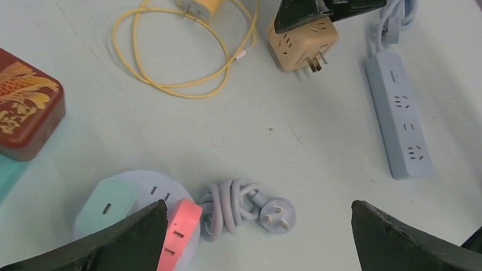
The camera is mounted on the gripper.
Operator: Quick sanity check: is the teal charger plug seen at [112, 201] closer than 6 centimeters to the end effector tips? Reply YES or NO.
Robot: NO.
